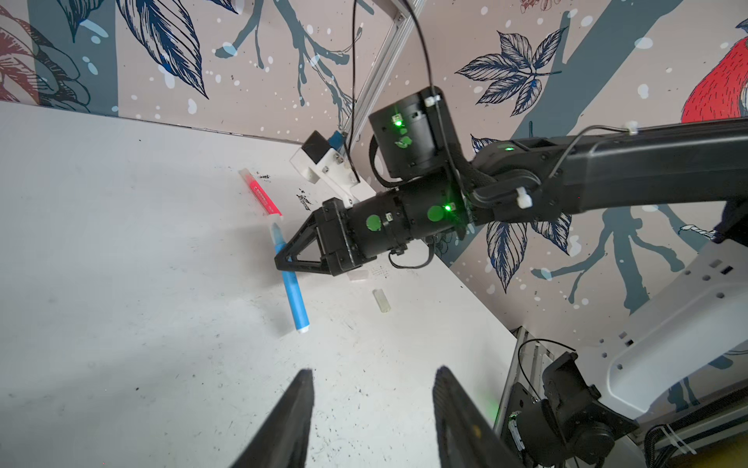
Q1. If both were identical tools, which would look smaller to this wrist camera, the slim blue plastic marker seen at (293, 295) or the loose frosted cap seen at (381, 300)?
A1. the loose frosted cap

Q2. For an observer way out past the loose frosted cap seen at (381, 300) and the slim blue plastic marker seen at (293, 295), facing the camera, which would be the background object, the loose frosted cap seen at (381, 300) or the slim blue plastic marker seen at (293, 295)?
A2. the slim blue plastic marker

